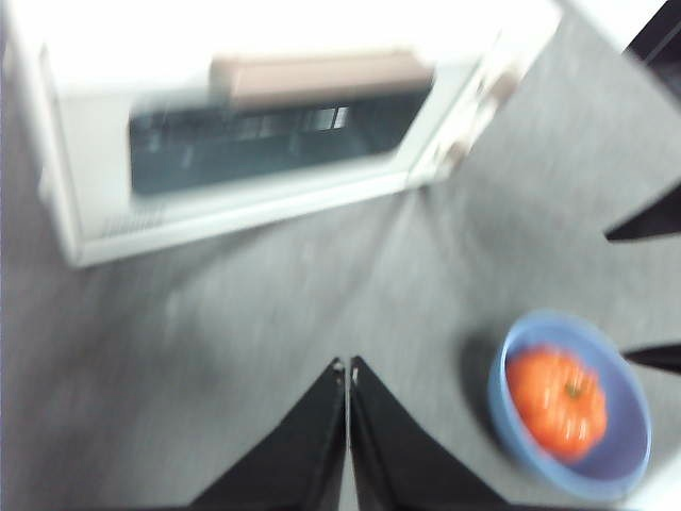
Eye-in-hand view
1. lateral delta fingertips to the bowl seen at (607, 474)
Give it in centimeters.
Right by 20.2 centimeters.
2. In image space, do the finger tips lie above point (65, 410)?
Yes.
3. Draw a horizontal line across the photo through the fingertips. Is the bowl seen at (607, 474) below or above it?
Below.
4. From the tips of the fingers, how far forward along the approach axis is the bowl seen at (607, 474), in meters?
Approx. 0.181 meters.
